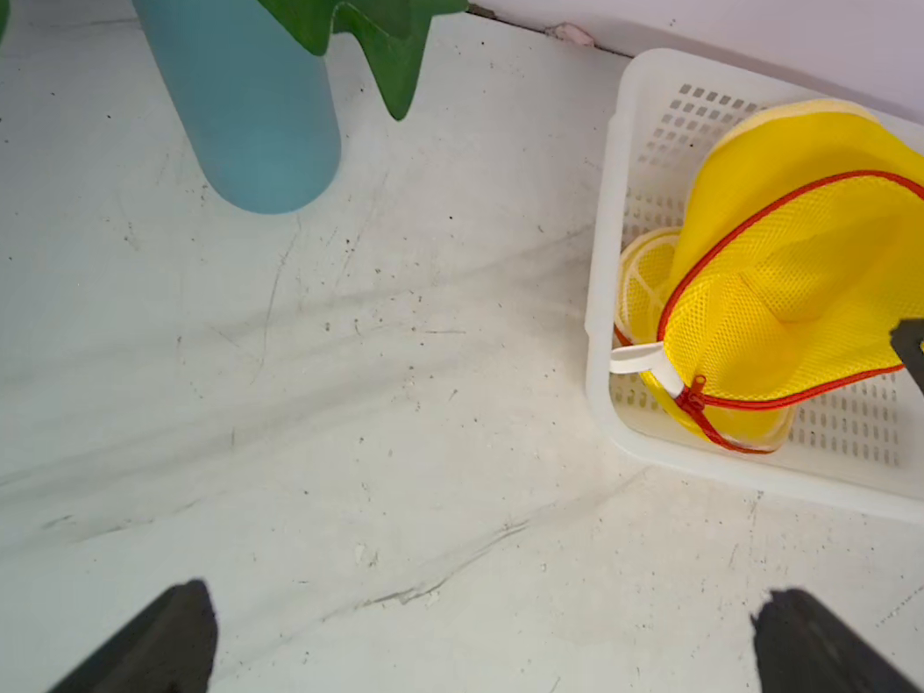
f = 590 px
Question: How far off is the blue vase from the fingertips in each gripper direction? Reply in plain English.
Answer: 127 mm left, 40 mm up and 249 mm forward to reach the blue vase.

